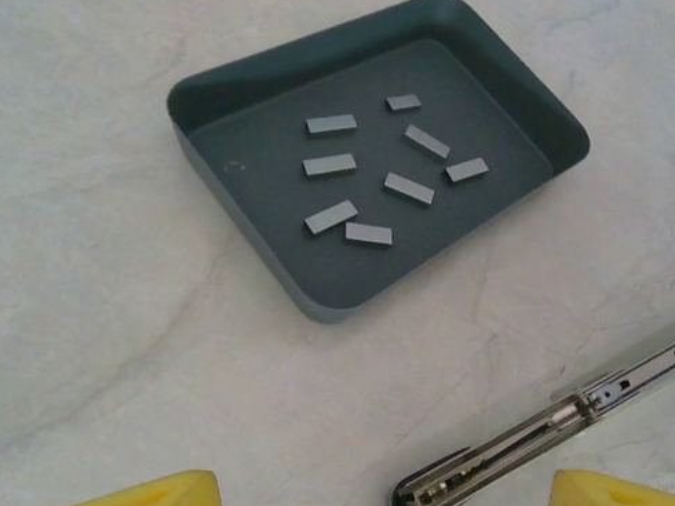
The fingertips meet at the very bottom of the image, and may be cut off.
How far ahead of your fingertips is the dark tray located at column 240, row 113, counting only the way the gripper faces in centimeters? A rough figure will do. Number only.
34
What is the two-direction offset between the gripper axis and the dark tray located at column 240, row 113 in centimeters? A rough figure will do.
10 to the left, 2 up
